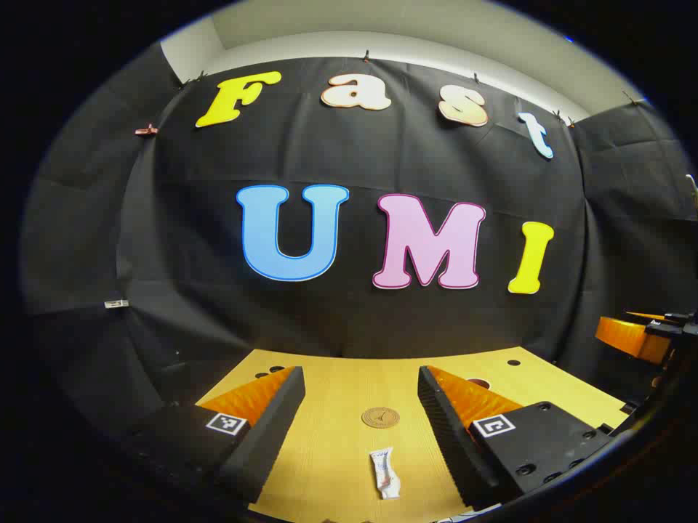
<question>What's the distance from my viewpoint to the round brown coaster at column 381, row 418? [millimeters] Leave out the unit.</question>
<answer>426</answer>
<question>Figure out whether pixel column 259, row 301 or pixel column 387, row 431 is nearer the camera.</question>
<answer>pixel column 387, row 431</answer>
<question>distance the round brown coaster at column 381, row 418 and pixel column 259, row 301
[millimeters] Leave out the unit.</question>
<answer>524</answer>
